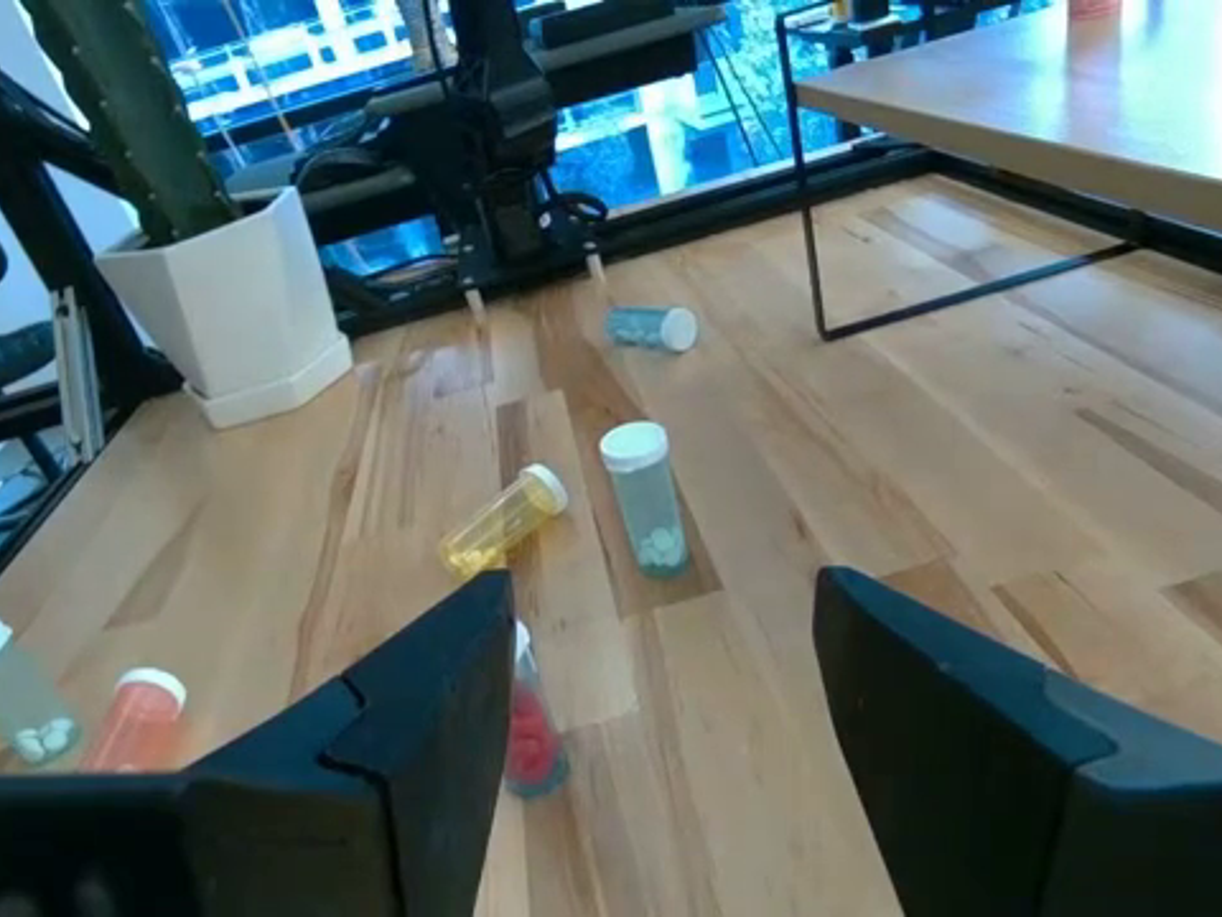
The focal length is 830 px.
A shout from the camera bounces off each object. Which of the pink bottle at <138, 734> or the white planter at <222, 294> sends its echo back quicker?
=> The pink bottle
Would the pink bottle at <138, 734> need a longer hook than the white planter at <222, 294> to pull it in to the camera?
=> No
